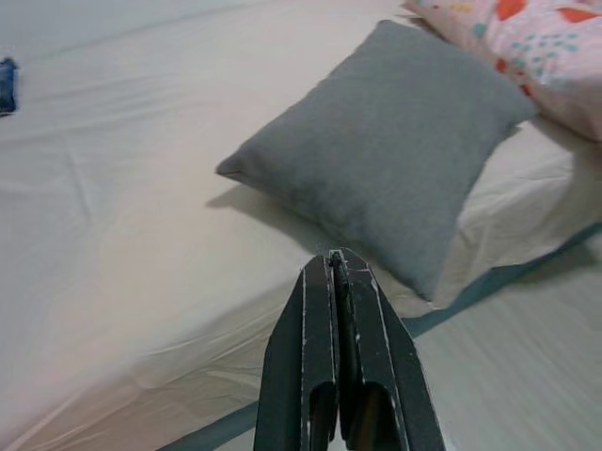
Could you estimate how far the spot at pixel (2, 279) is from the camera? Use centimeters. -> 50 cm
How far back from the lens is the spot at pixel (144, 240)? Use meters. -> 0.51 m
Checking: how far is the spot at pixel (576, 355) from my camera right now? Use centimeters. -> 82 cm
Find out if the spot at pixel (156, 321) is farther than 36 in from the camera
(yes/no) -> No
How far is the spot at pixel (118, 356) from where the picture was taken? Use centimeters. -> 43 cm
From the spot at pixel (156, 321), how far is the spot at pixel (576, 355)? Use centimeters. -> 86 cm
